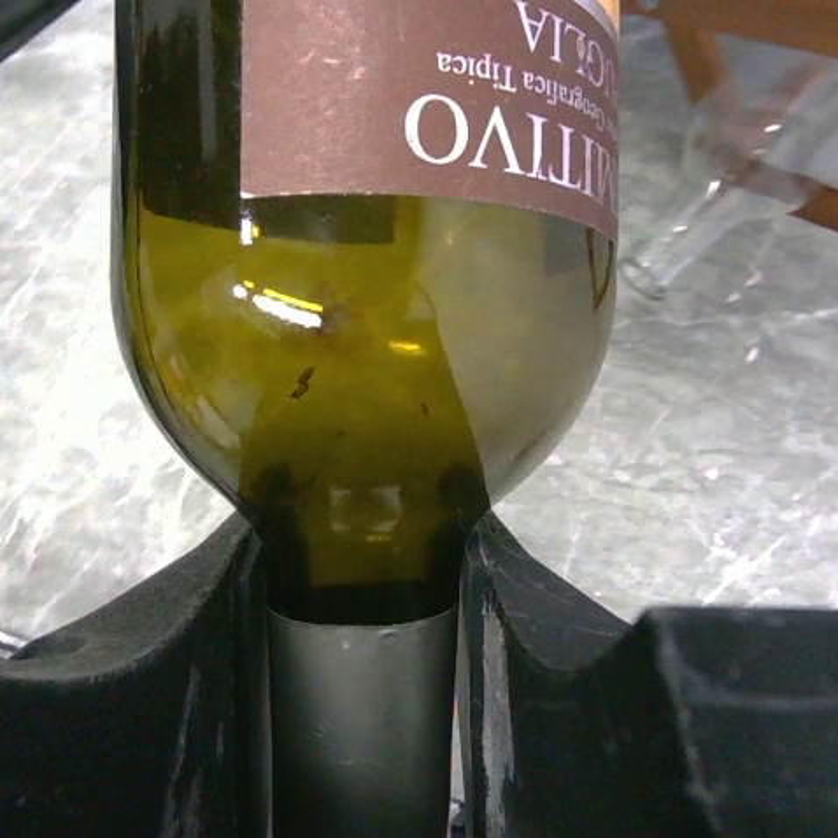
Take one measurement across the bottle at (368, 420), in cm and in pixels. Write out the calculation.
Real span ≈ 5.6 cm
Endpoints: (158, 420), (570, 420)
Span in pixels = 570 - 158 = 412 px
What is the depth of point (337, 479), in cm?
9.7
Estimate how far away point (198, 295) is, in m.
0.090
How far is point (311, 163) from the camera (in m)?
0.082
